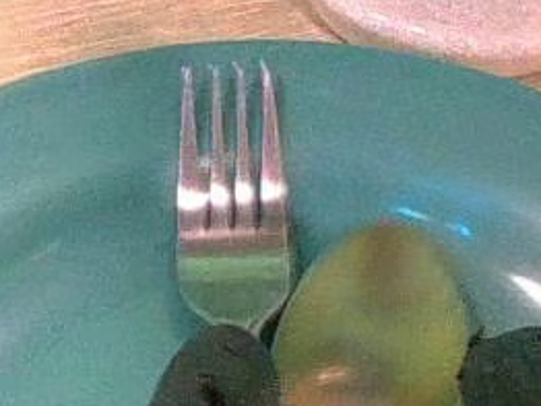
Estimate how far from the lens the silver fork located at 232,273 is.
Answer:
0.166 m
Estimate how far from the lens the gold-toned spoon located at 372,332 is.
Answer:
0.140 m
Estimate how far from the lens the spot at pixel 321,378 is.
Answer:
0.136 m
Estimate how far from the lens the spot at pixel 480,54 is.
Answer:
0.218 m
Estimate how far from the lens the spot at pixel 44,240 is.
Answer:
0.170 m
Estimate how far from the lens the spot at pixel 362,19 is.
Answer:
0.226 m
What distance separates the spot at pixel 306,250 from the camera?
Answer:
0.177 m
